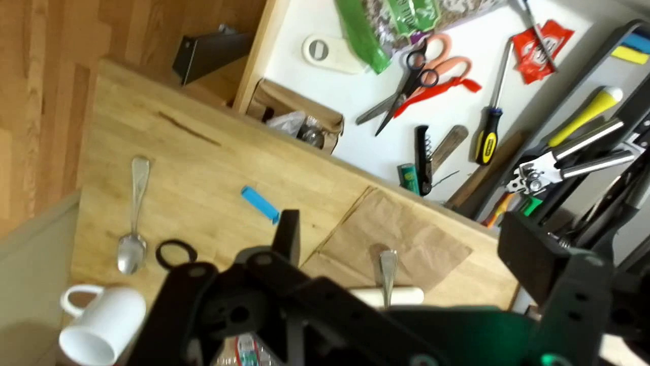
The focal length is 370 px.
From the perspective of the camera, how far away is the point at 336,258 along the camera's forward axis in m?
0.511

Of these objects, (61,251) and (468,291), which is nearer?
(468,291)

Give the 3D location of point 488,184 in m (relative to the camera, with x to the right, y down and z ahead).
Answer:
(0.255, 0.001, 0.592)

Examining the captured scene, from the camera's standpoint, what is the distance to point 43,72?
139.5 centimetres

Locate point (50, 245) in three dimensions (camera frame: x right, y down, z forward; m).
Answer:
(-0.982, 0.218, 1.320)

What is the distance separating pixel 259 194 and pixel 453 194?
1.045ft

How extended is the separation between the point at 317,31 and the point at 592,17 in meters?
0.334

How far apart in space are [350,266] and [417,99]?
0.245m

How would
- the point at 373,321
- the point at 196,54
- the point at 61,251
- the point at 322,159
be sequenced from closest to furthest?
1. the point at 373,321
2. the point at 322,159
3. the point at 196,54
4. the point at 61,251

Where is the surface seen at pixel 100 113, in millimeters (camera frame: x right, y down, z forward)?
(-285, -88, 467)

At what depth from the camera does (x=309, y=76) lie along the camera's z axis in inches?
19.56

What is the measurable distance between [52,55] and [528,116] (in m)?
1.576

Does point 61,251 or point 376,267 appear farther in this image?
point 61,251

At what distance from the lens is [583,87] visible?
1.717 feet

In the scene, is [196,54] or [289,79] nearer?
[289,79]

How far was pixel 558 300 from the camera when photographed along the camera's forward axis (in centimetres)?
9.0

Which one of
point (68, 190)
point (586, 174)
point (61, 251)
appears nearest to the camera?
point (586, 174)

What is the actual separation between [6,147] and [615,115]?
2.046 metres

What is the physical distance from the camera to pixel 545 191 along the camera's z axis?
605mm

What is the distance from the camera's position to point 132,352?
80 mm

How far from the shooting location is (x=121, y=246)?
0.543 m

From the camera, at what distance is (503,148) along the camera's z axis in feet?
1.825

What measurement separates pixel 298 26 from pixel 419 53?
0.503 feet
